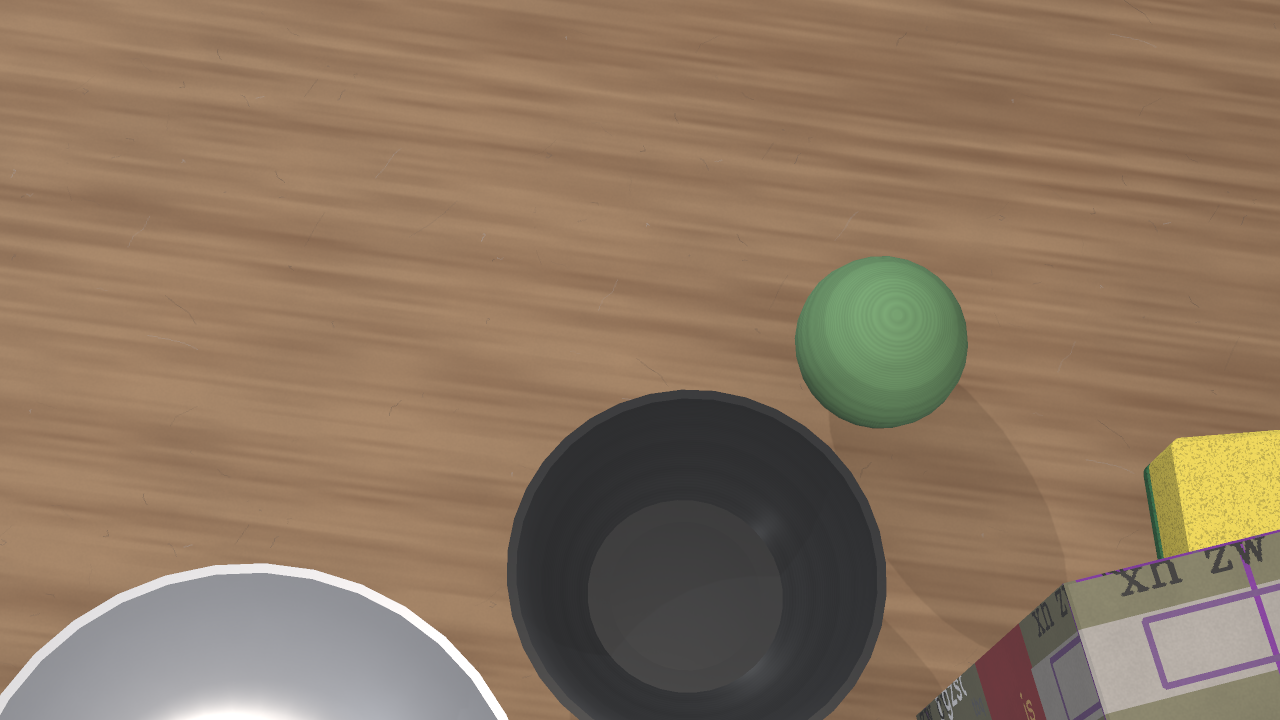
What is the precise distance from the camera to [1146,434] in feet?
3.112

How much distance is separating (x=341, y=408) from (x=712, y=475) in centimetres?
12.4

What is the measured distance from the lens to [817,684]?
886 mm

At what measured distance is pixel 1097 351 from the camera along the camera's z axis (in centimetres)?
95.6

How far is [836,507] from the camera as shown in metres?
0.901

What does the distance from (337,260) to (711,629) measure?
176mm

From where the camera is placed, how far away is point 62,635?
33.45 inches

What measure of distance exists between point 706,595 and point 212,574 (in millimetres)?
162

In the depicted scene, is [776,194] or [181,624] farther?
[776,194]

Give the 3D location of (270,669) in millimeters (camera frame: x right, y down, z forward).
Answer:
(-117, 98, 881)

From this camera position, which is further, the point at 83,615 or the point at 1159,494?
the point at 1159,494

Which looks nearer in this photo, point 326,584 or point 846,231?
point 326,584

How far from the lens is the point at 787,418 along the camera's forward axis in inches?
35.37

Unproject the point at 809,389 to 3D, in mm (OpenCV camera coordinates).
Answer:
(56, 10, 919)

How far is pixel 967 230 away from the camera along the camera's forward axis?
964mm

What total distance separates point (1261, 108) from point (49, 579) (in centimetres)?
45.0

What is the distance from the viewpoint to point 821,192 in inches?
37.91
